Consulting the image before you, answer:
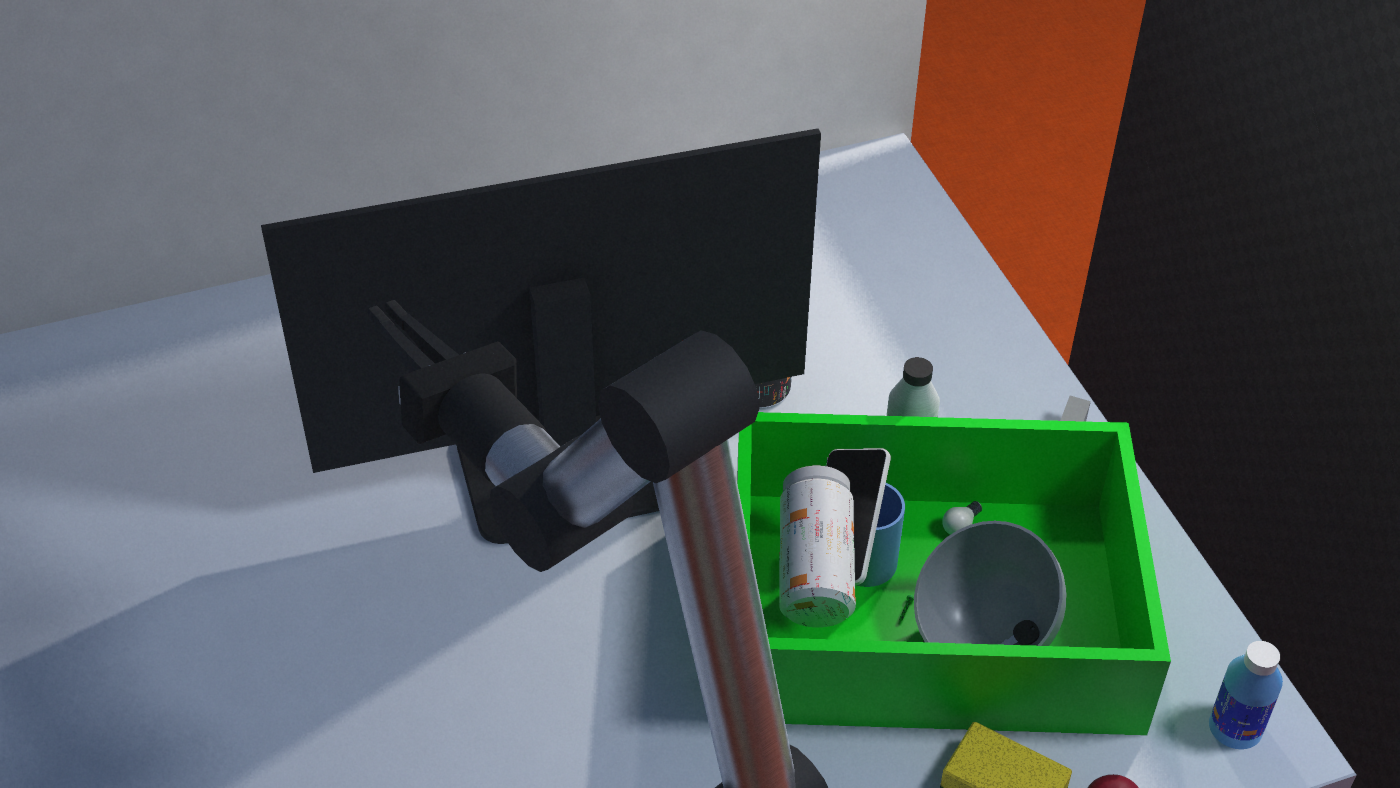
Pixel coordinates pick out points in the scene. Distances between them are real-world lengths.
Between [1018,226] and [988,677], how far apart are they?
2.02m

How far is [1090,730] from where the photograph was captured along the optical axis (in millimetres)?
1777

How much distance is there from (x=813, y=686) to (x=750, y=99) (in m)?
0.85

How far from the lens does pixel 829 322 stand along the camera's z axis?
2.18 metres

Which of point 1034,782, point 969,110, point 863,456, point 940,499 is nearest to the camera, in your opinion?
point 1034,782

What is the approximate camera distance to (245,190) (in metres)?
2.13

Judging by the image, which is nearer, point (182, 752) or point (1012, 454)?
point (182, 752)

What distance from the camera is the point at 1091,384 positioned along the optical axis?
9.416 feet

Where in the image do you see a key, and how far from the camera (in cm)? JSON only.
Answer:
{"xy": [1023, 634], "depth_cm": 181.6}

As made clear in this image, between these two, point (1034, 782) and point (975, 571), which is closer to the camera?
point (1034, 782)

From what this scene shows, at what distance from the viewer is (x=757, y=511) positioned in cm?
196.9

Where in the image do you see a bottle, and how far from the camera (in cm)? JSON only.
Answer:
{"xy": [1247, 697], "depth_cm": 171.3}

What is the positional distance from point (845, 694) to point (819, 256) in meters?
0.68

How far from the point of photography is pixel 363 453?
189.9cm

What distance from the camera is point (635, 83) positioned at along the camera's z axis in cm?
222.0

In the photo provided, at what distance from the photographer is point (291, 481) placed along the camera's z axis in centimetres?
199.7

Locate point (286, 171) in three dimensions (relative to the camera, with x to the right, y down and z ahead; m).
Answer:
(-0.476, -0.256, 2.133)

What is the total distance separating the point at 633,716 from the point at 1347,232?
101.9 cm

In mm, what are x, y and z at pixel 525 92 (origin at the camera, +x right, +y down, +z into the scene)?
(-205, -354, 2173)
